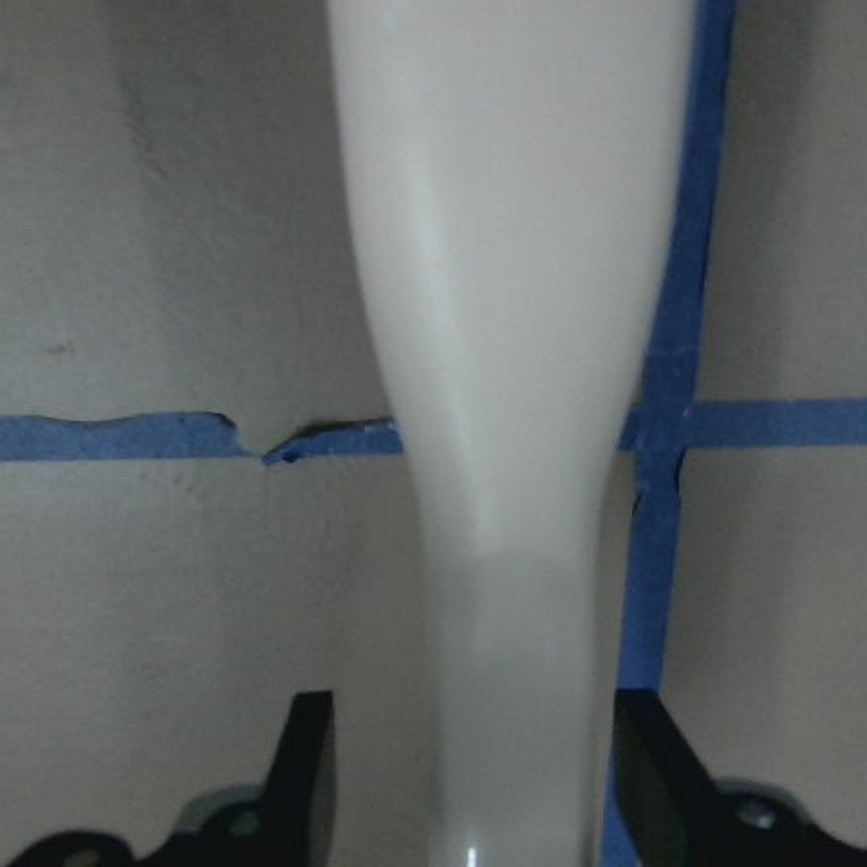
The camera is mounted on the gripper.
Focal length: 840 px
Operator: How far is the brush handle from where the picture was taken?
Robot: 3.8 inches
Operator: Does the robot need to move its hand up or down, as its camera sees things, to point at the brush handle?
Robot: up
